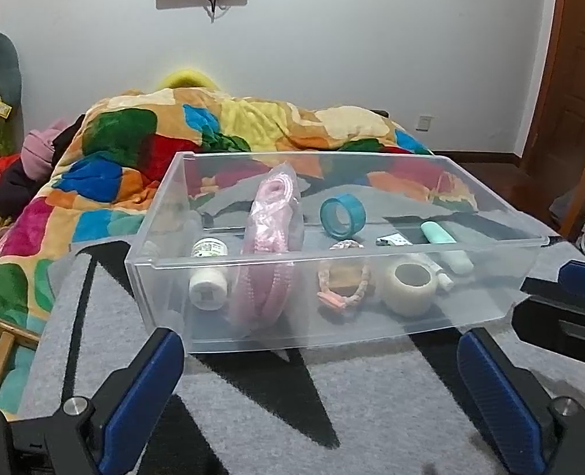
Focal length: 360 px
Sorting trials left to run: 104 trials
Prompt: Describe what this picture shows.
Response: A see-through bin holding small items such as rolls of tape and a pink object sits on a grey and black surface, with a brightly coloured patchwork cloth behind it.

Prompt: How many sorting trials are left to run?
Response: There are 104 trials left to run.

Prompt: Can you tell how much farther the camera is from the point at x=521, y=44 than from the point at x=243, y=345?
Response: 1480 mm

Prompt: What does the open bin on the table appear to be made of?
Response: Clear plastic

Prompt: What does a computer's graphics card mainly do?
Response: It mainly processes and produces the images shown on the screen.

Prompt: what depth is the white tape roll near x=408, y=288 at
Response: 194 mm

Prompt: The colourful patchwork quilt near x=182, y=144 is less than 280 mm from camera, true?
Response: Nope

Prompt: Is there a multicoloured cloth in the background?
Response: Yes, a multicoloured cloth lies in the background.

